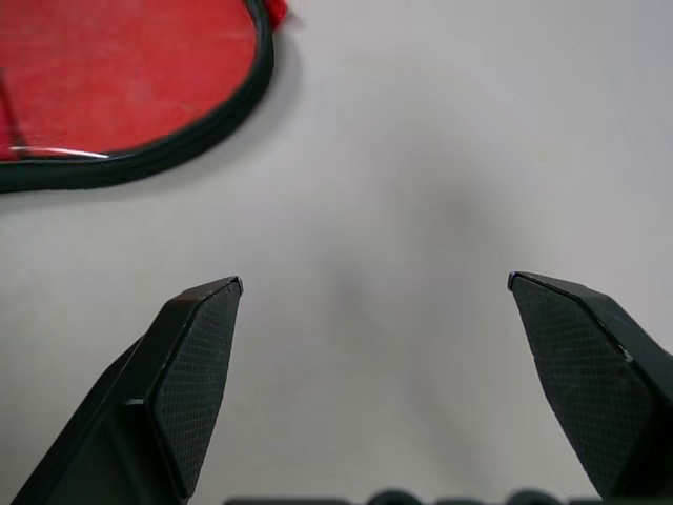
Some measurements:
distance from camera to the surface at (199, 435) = 0.074 metres.
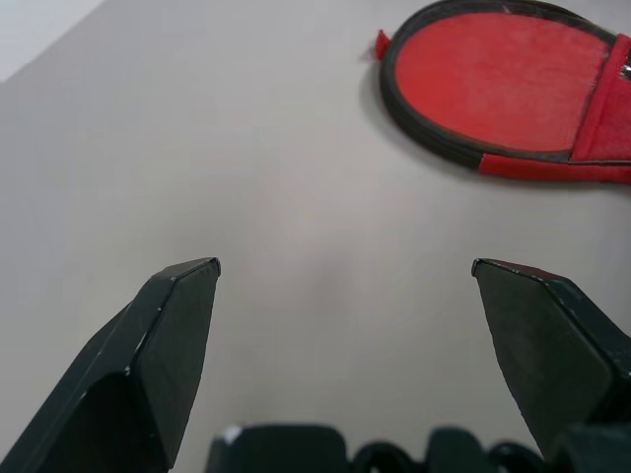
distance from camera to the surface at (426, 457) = 0.056 metres.
